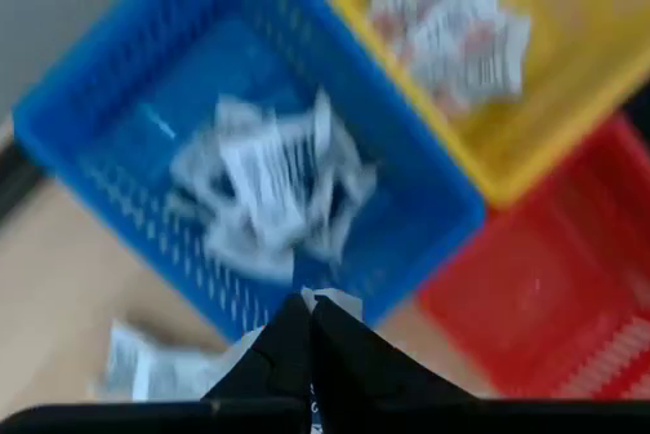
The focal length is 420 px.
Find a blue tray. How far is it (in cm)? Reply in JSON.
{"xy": [120, 103], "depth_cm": 18.6}
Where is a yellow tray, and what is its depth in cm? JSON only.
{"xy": [601, 45], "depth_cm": 18.7}
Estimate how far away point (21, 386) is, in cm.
21.6
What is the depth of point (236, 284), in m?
0.20
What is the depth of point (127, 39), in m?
0.15
